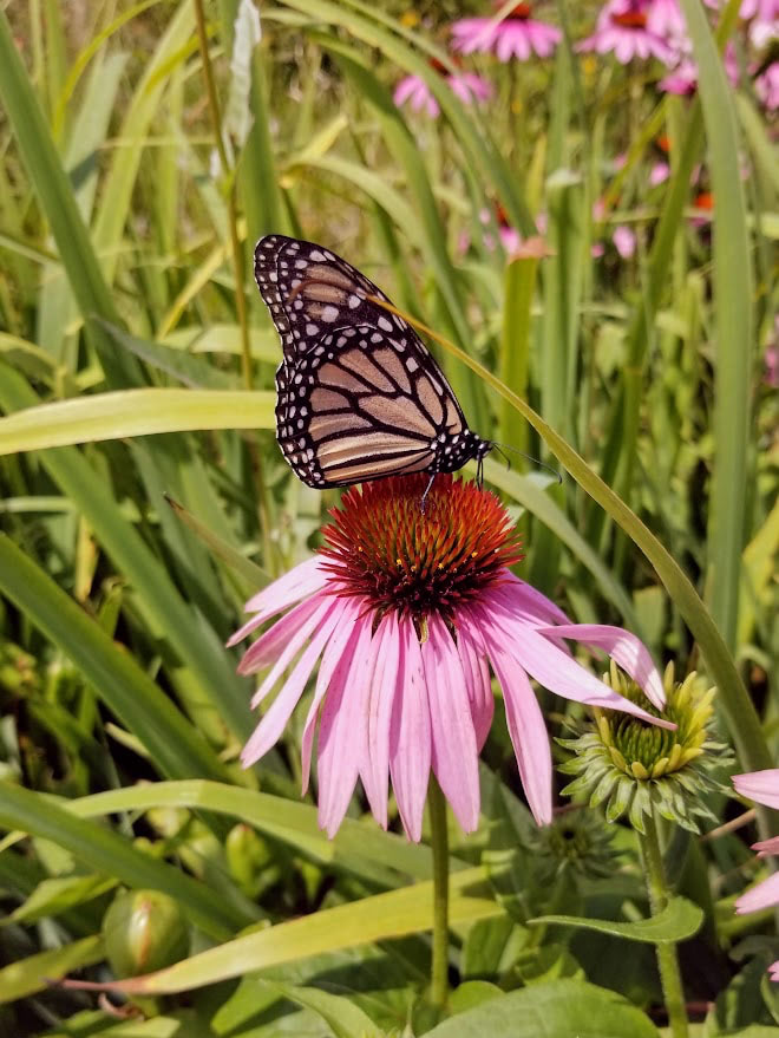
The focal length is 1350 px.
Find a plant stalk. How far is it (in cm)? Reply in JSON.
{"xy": [439, 893], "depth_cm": 27.0}
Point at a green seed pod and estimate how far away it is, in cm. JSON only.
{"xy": [144, 933], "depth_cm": 28.7}
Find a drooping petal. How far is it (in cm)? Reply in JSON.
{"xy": [411, 735], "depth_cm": 25.5}
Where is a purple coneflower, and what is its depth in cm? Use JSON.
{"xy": [420, 651], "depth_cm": 26.2}
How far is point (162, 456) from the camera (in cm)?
36.8
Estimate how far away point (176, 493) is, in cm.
37.4
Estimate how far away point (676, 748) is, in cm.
24.2
